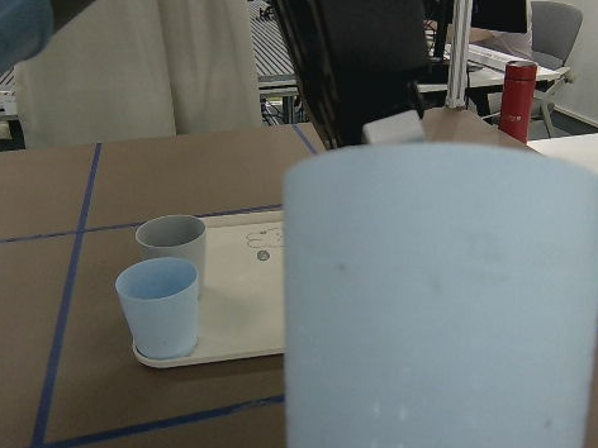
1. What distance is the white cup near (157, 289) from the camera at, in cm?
60cm
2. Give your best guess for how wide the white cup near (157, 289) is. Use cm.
7cm
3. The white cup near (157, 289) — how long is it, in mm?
98mm
